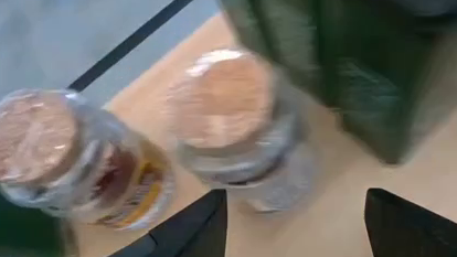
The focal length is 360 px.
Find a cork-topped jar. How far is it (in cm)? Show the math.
Location: (72, 166)
Edges: (46, 211), (105, 111)
Size in the image = sqrt((105 - 46)^2 + (211 - 111)^2) = 116 px
Real size ≈ 3.8 cm
Distance = focal length * real size / size in the image = 360 * 3.8 / 116 = 11.8 cm
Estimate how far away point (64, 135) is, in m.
0.11
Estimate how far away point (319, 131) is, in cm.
14.6
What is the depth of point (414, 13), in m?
0.06
